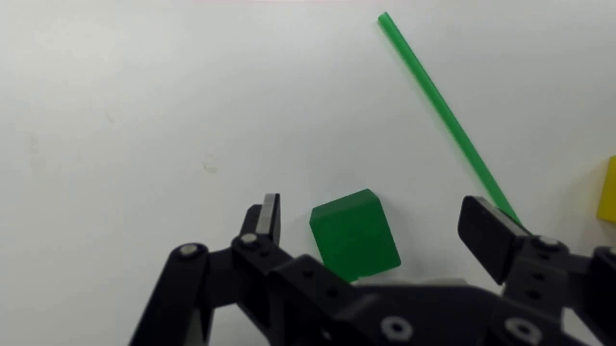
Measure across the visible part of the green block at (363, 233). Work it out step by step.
Real span ≈ 4.9 cm
Edges: (319, 249), (388, 225)
Apparent span = √((388 - 319)² + (249 - 225)²) = 73 px
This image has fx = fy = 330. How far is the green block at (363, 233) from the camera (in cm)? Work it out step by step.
Distance = focal length · real span / apparent span = 330 · 4.9 / 73 = 22.2 cm
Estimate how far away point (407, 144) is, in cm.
26.3
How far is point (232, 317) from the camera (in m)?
0.281
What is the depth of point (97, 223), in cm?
28.5
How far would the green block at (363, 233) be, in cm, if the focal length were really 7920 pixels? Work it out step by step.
Distance = focal length · real span / apparent span = 7920 · 4.9 / 73 = 531.6 cm
